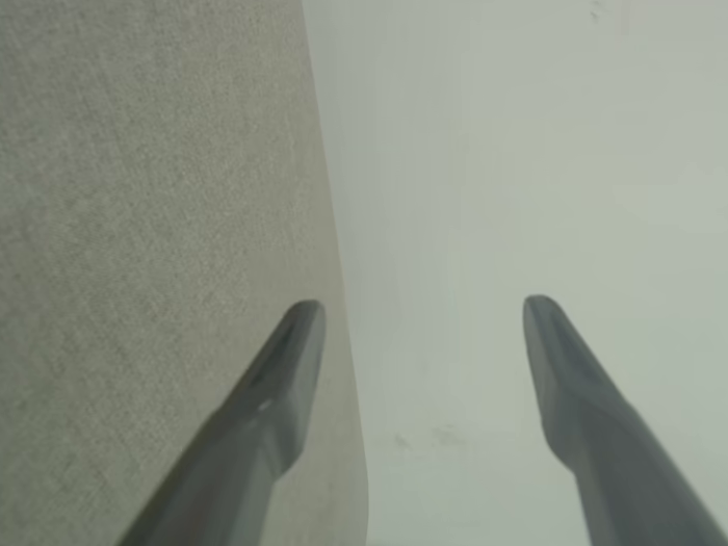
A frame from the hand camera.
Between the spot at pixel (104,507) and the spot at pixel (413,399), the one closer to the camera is the spot at pixel (104,507).
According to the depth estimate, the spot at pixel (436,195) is 25.5 inches from the camera.
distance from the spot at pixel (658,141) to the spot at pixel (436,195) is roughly 10.8 inches
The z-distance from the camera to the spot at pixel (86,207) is 6.5 inches.
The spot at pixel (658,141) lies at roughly 21.7 inches from the camera.
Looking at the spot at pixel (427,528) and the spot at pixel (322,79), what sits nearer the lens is the spot at pixel (322,79).
